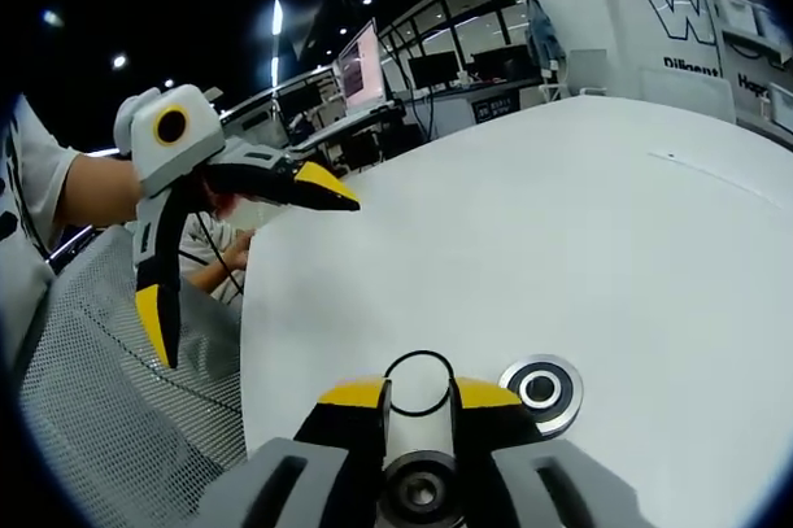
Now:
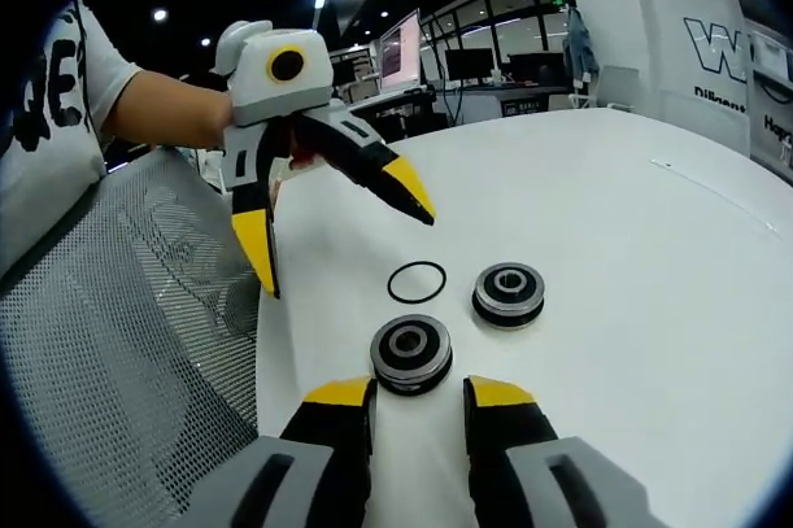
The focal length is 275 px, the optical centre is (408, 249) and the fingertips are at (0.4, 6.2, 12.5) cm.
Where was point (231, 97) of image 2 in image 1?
[137, 172]
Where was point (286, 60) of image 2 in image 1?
[169, 122]
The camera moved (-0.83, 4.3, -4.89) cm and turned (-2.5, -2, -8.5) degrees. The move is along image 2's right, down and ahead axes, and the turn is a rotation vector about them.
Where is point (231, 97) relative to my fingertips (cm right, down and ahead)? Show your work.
Match in image 1: (137, 172)
Lens distortion: too large to triangulate
Estimated depth ≈ 13.7 cm
Right of the camera ≈ -12.1 cm
Down from the camera ≈ -10.4 cm
From the fingertips = (right, down, depth) - fingertips = (-12.1, -10.4, 13.7) - (0.4, 6.2, 12.5) = (-12.5, -16.6, 1.2) cm
Between the fingers? no
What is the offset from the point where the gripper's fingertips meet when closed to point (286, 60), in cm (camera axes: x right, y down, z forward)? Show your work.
Match in image 1: (169, 122)
Lens distortion: too large to triangulate
Estimated depth ≈ 13.4 cm
Right of the camera ≈ -8.0 cm
Down from the camera ≈ -12.3 cm
From the fingertips = (right, down, depth) - fingertips = (-8.0, -12.3, 13.4) - (0.4, 6.2, 12.5) = (-8.4, -18.5, 0.9) cm
Between the fingers? no
